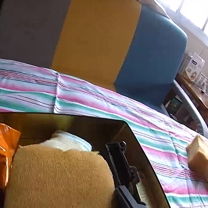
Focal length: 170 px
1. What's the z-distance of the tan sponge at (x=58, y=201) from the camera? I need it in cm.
8.2 centimetres
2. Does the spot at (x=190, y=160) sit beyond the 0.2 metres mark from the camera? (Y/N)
Y
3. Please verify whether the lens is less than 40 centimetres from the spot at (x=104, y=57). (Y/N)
N
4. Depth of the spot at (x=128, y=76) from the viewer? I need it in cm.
99.6 centimetres
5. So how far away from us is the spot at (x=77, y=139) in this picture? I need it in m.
0.217 metres
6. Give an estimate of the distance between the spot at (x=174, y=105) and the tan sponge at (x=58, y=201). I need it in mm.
1430 millimetres
